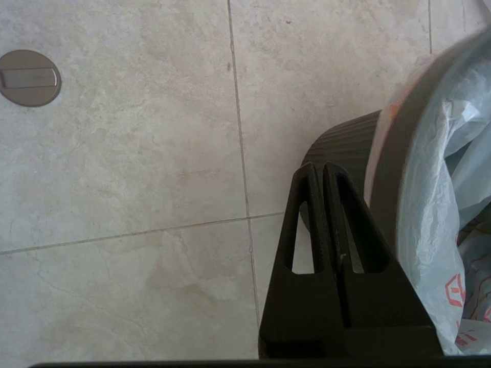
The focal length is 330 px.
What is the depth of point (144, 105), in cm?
39.8
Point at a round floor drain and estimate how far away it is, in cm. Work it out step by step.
Position in the image: (25, 73)
Opposite edges: (14, 102), (39, 54)
Size in pixels = sqrt((39 - 14)^2 + (102 - 54)^2) = 54 px
True size: about 5.9 cm
Distance = focal length * true size / size in pixels = 330 * 5.9 / 54 = 36.1 cm
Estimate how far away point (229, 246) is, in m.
0.443
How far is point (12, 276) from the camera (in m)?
0.369
